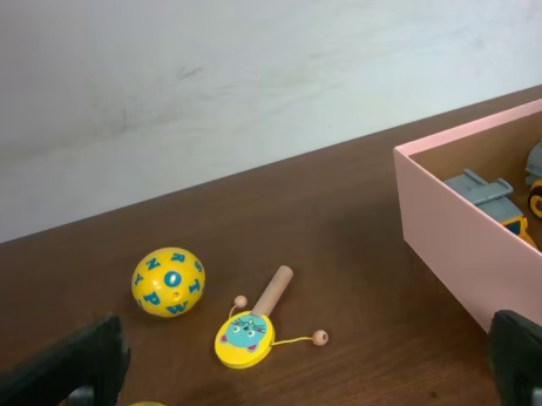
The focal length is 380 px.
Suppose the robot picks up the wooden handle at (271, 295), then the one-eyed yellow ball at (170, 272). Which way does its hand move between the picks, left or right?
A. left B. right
A. left
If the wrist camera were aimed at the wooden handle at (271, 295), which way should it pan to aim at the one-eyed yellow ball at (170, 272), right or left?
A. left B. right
A. left
